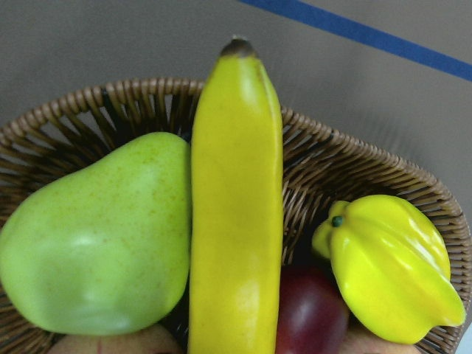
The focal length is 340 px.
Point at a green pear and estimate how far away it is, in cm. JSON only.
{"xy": [96, 245], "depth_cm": 11.8}
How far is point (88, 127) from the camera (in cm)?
14.4
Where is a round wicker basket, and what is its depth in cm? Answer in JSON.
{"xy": [57, 138], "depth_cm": 14.5}
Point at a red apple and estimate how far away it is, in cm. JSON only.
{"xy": [313, 311], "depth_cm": 16.8}
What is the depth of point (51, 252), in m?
0.115
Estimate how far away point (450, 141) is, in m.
0.241
